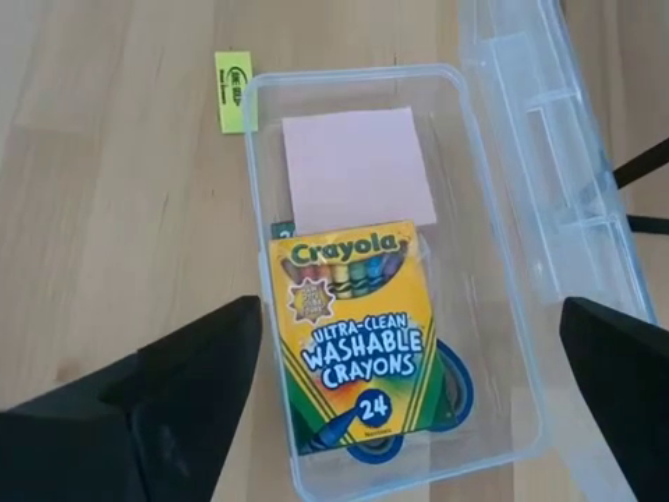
Q1. What's the distance to the yellow block seen at (233, 71) from the camera position?
[A] 122.5 cm
[B] 57.9 cm
[C] 27.3 cm
A1. C

Q2. Find the depth of the crayon box seen at (349, 336).
[A] 5.3 cm
[B] 20.6 cm
[C] 10.4 cm
A2. B

Q3. Does the camera see the spot at (336, 326) from a shorter distance than the spot at (52, 39)?
[A] No
[B] Yes
A3. B

Q4. Need the closer of the spot at (4, 261) and the spot at (88, 389) to the camera.
[A] the spot at (88, 389)
[B] the spot at (4, 261)
A4. A

Q5. closer to camera: the spot at (502, 221) or the spot at (336, 315)?
[A] the spot at (336, 315)
[B] the spot at (502, 221)
A5. A

Q6. Estimate the distance between the camera and the spot at (82, 409).
[A] 6.3 cm
[B] 11.4 cm
A6. A

